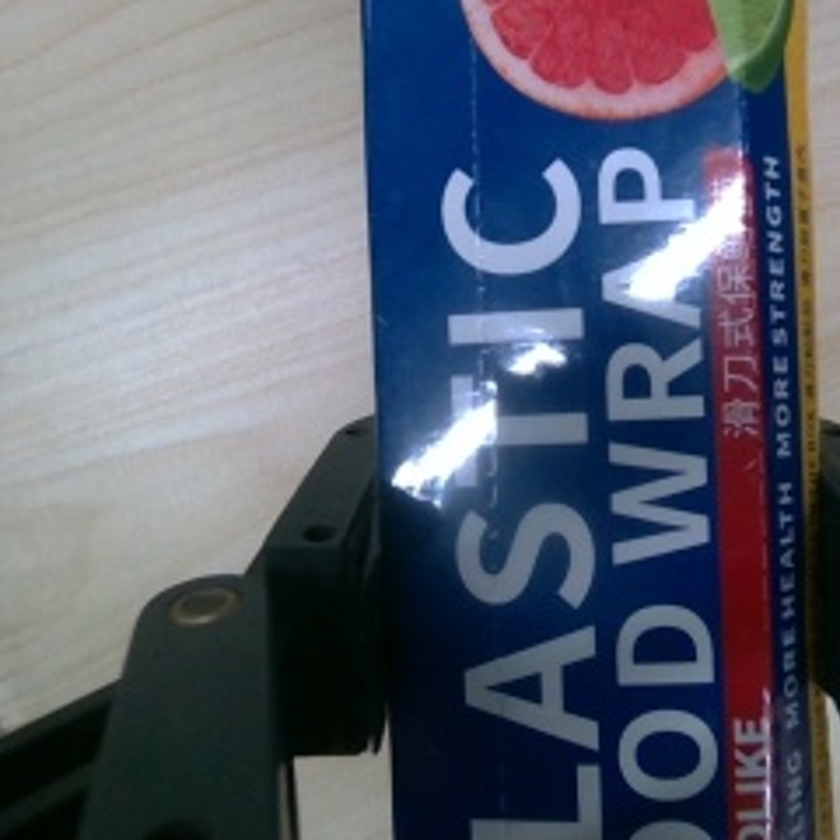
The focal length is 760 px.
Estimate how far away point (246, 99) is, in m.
0.19
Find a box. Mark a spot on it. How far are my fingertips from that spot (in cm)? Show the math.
Where the fingertips would meet: pixel (587, 463), depth: about 11.2 cm
Box: pixel (593, 201), depth: about 7.1 cm
Forward = object depth - fingertip depth = 7.1 - 11.2 = -4.1 cm
Right of the fingertips: about -0.3 cm
Down from the fingertips: about -2.7 cm
Total distance = sqrt(forward^2 + right^2 + down^2) = sqrt((-4.1)^2 + (-0.3)^2 + (-2.7)^2) = 4.9 cm
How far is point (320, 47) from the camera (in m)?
0.19
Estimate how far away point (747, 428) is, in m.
0.07
